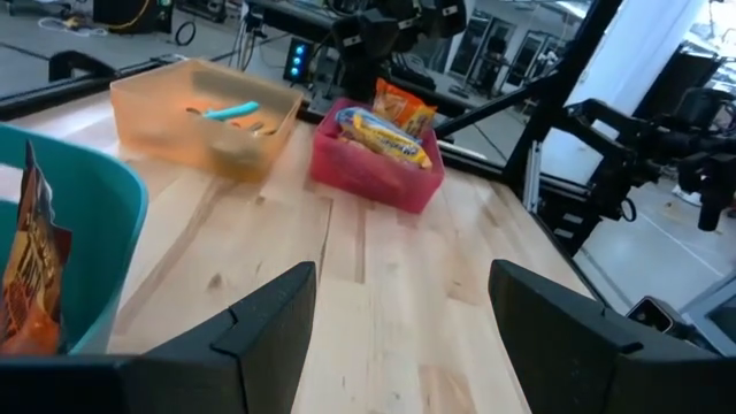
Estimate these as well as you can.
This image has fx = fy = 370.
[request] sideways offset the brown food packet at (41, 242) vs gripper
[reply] left: 145 mm
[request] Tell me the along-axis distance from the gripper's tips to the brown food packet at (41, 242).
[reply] 40 mm
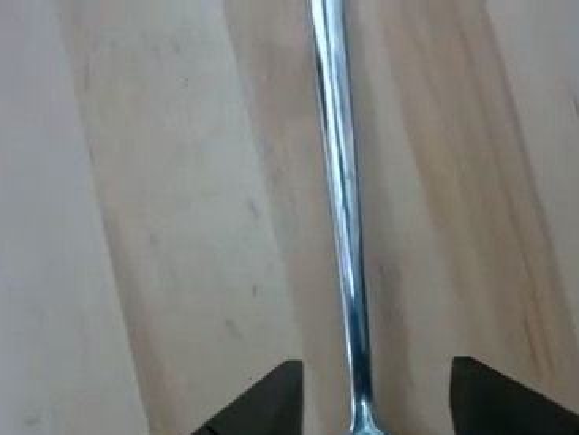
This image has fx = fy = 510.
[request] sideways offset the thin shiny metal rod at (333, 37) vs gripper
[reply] left: 10 mm
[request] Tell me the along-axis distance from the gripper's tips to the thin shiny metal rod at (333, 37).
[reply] 66 mm
